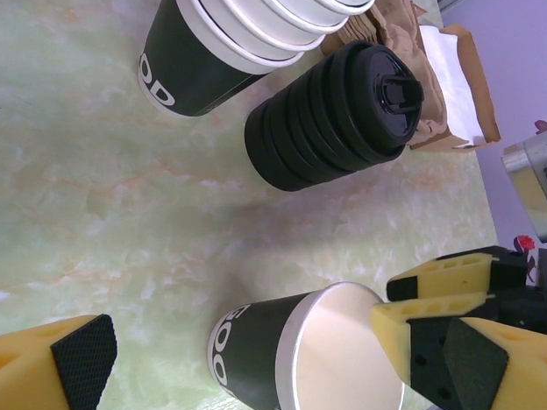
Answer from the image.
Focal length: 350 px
Q: What's the camera's distance to the cup near (x=258, y=354)? A rough figure will do.
A: around 7 in
Q: Compute the norm of the vector from the cup near (x=258, y=354) to the spot at (x=70, y=65). A rough figure will do.
A: around 9 in
Q: Judging from the image, how far is the spot at (x=323, y=8) from the spot at (x=67, y=108)? A rough figure will do.
A: around 7 in
Q: Depth estimate for the spot at (x=470, y=190), please. A rough figure will do.
A: around 23 in
Q: Need to know the nearer one: the spot at (x=340, y=303) or the spot at (x=519, y=306).
A: the spot at (x=519, y=306)
Q: How far does the spot at (x=67, y=108) lie from the point of view of this shot? A rough figure will do.
A: around 9 in
Q: Camera distance of the spot at (x=174, y=300)? A rough figure will do.
A: around 9 in
Q: I'm trying to figure out if the spot at (x=70, y=65) or the spot at (x=323, y=8) is closer to the camera. Which?
A: the spot at (x=323, y=8)
